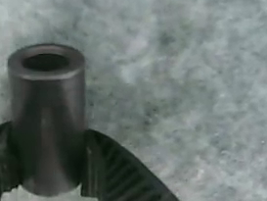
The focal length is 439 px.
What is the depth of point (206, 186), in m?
0.130
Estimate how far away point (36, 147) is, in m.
0.108
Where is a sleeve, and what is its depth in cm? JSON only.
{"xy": [46, 113], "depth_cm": 10.4}
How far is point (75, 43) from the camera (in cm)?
11.8
